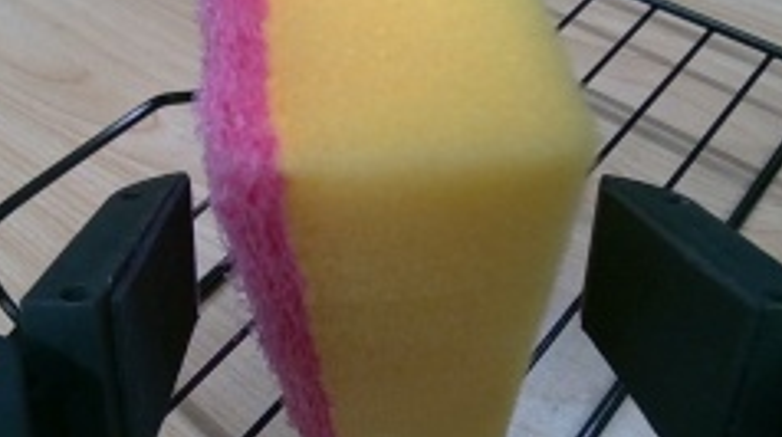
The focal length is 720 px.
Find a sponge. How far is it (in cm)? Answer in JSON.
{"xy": [399, 136], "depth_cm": 5.2}
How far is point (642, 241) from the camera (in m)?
0.09
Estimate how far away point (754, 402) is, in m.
0.07
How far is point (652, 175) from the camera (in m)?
0.22
